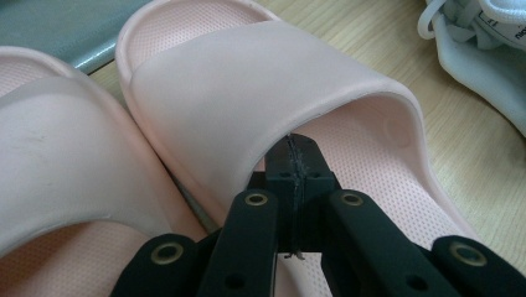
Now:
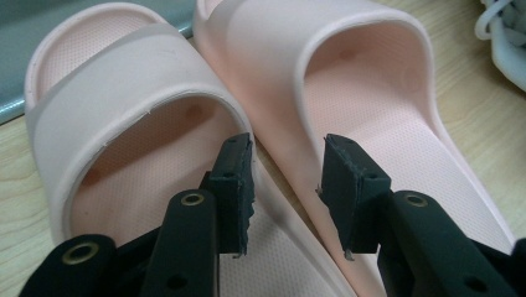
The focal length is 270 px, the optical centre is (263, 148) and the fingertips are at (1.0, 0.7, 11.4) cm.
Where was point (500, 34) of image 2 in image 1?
[443, 32]
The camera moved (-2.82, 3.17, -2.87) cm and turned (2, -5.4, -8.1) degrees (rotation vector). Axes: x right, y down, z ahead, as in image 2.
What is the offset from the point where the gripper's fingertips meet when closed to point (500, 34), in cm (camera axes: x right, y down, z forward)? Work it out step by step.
Same point in image 1: (443, 32)
Lens distortion: small
Without the rotation = (443, 32) rotated by (-2, 5.4, 8.1) degrees = (495, 65)
Parallax in y = 65 - 34 = 31 px
Pixels from centre = 65 - 148 = -83 px
Depth = (focal length * move down - pixels from centre * move ahead) / parallax = (270 * 3.17 - (-83) * (-2.87)) / 31 = (855.9 - 238.21) / 31 = 617.69 / 31 = 19.9 cm
Right of the camera ≈ 17.6 cm
Down from the camera ≈ -8.6 cm
Offset = (right, down, depth) - fingertips = (17.6, -8.6, 19.9) - (1.0, 0.7, 11.4) = (16.6, -9.3, 8.5) cm
Between the fingers? no
